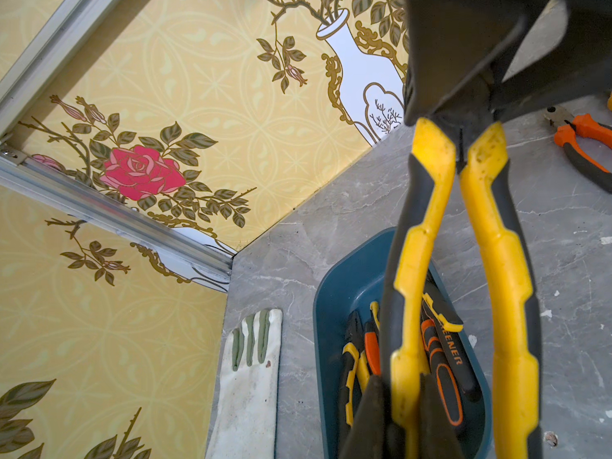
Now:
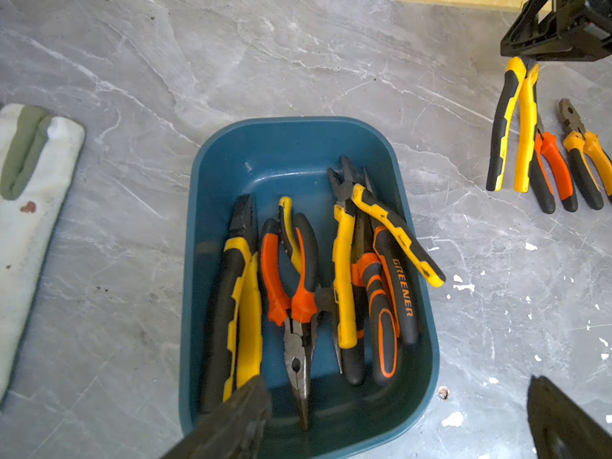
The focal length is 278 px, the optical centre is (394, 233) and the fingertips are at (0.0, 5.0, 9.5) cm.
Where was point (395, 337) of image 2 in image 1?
[455, 386]
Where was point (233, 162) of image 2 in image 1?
[337, 294]
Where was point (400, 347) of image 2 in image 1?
[462, 394]
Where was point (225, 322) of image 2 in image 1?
[344, 404]
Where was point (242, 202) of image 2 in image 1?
[350, 317]
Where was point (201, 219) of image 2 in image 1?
[324, 340]
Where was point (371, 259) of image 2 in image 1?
[427, 324]
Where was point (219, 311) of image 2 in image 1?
[340, 398]
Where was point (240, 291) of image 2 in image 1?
[353, 380]
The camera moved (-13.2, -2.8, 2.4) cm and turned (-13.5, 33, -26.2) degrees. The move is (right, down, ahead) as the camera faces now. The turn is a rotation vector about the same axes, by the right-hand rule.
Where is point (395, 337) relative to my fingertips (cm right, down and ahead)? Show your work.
Match in image 1: (455, 386)
Lens distortion: small
With the camera's turn undone = (455, 386) rotated by (13.5, -33, 26.2) degrees = (234, 295)
Disparity in x = 234 − 395 = -161 px
Pixels from centre = 234 − 394 = -160 px
Depth = (focal length × move right − pixels from centre × move ahead) / disparity = (278 × (-13.2) − (-160) × 2.4) / (-161) = (-3669.6 − (-384)) / (-161) = -3285.6 / (-161) = 20.4 cm
Right of the camera ≈ 0.0 cm
Down from the camera ≈ 7.1 cm
Offset = (right, down, depth) − fingertips = (0.0, 7.1, 20.4) − (0.0, 5.0, 9.5) = (0.0, 2.1, 10.9) cm
If I closed now, would that point be between the fingertips? no
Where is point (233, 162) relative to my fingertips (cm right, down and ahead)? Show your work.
Match in image 1: (337, 294)
Lens distortion: small
With the camera's turn undone = (337, 294) rotated by (13.5, -33, 26.2) degrees = (113, 149)
Disparity in x = 113 − 233 = -120 px
Pixels from centre = 113 − 394 = -281 px
Depth = (focal length × move right − pixels from centre × move ahead) / disparity = (278 × (-13.2) − (-281) × 2.4) / (-120) = (-3669.6 − (-674.4)) / (-120) = -2995.2 / (-120) = 25.0 cm
Right of the camera ≈ -14.6 cm
Down from the camera ≈ -6.0 cm
Offset = (right, down, depth) − fingertips = (-14.6, -6.0, 25.0) − (0.0, 5.0, 9.5) = (-14.6, -11.0, 15.5) cm
If I closed now, would that point be between the fingertips? no
